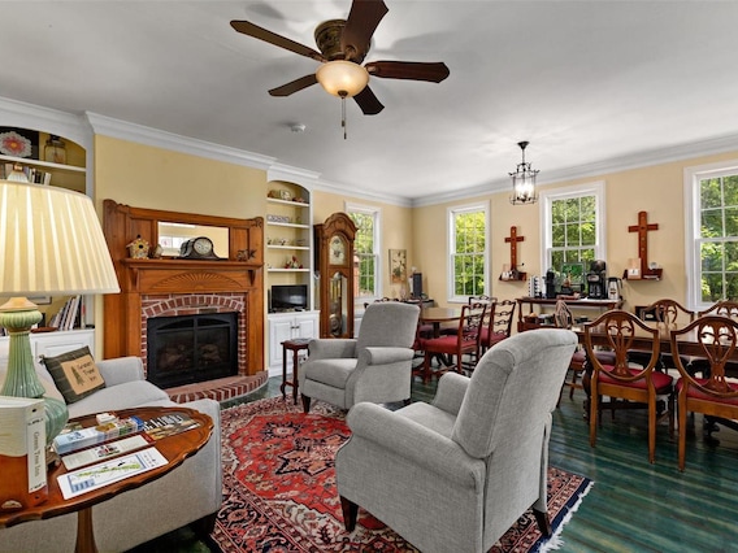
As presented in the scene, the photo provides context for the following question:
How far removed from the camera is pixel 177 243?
4.35 meters

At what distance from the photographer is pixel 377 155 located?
16.0 ft

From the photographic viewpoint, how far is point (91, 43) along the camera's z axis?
2.62 m

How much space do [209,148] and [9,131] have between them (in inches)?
65.6

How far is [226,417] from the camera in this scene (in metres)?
3.53

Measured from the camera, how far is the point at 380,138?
14.1 ft

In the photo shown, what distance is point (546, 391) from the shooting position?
1595 millimetres

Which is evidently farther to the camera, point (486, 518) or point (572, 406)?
point (572, 406)

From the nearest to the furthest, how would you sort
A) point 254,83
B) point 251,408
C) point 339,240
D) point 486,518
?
point 486,518, point 254,83, point 251,408, point 339,240

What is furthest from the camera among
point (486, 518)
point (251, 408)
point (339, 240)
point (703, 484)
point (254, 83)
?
point (339, 240)

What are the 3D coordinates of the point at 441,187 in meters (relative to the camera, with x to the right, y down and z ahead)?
(1.22, -1.49, 6.59)

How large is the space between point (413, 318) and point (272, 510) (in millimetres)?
1836

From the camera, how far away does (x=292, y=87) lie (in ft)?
8.44

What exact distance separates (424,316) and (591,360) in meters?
2.09

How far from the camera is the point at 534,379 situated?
148cm

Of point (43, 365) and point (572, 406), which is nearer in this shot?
point (43, 365)

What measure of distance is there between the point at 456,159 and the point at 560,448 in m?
3.55

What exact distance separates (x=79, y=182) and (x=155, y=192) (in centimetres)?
67

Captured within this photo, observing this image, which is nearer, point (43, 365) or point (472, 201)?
point (43, 365)

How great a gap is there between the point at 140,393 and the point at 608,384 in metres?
3.18

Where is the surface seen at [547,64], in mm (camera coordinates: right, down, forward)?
(1280, -1519, 2775)

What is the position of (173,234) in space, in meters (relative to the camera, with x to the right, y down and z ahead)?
(-2.08, -0.45, 4.33)

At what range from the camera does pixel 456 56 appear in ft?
8.89
